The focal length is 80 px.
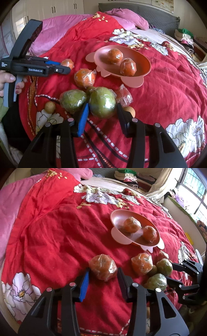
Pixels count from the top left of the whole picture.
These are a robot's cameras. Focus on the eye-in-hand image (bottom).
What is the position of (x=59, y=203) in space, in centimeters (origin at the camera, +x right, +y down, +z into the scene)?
(-16.4, -17.7, 22.8)

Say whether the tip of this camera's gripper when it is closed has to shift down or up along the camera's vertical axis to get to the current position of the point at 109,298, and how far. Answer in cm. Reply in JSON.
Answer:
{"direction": "down", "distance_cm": 3.5}

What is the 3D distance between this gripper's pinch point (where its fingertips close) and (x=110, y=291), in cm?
3.6

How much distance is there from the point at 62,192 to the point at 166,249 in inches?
16.50

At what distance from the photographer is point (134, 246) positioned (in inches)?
6.44

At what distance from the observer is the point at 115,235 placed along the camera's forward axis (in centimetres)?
15.0

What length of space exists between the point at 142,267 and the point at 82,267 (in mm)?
98

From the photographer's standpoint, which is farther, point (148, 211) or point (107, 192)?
point (107, 192)

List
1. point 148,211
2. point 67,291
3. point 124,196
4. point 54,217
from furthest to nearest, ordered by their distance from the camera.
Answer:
point 124,196, point 148,211, point 54,217, point 67,291

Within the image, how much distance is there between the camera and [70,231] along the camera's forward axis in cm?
15.5

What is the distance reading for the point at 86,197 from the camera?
0.825 feet

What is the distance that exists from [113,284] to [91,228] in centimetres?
11.7

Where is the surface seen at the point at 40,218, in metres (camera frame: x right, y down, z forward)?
(-0.181, -0.093, 0.161)

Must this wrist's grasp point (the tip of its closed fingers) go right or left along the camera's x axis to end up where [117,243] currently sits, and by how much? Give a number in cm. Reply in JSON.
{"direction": "right", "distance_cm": 2.9}

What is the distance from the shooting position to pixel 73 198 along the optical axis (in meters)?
0.252

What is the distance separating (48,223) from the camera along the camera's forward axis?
0.156m

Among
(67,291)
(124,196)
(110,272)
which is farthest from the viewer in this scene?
(124,196)

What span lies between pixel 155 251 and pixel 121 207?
188 mm

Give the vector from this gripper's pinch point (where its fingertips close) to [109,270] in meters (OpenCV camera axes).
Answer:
(0.008, -0.008, -0.027)

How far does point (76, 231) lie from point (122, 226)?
4.45 inches

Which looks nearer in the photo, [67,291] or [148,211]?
[67,291]

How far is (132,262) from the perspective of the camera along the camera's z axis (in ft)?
0.445

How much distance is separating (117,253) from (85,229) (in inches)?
3.14

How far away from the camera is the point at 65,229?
0.157 metres

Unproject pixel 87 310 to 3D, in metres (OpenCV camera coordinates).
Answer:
(-0.022, 0.080, 0.082)

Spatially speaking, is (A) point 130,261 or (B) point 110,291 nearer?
(B) point 110,291

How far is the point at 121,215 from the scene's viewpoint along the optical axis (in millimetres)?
208
